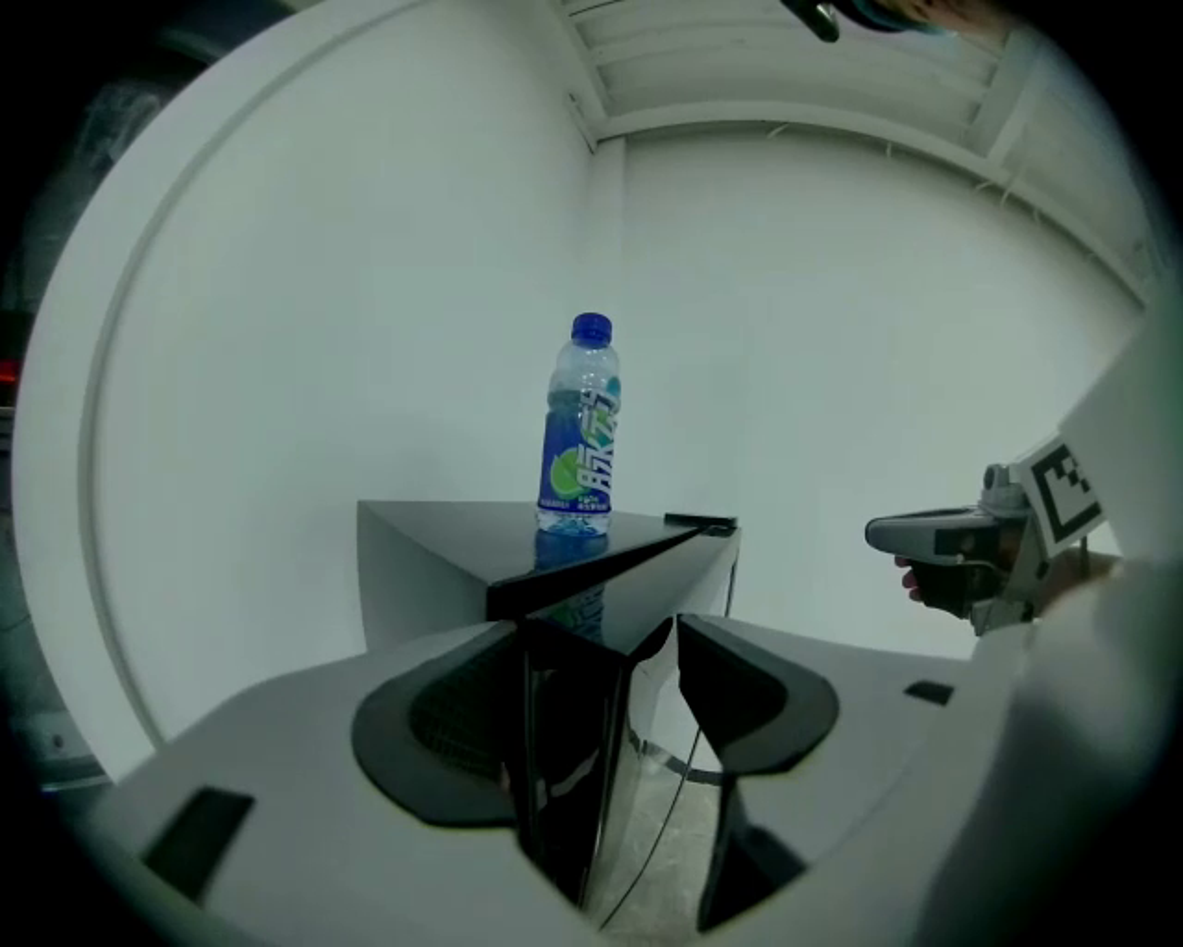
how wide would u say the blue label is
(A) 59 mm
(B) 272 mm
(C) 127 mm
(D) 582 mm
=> A
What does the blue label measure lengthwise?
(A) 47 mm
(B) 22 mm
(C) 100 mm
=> C
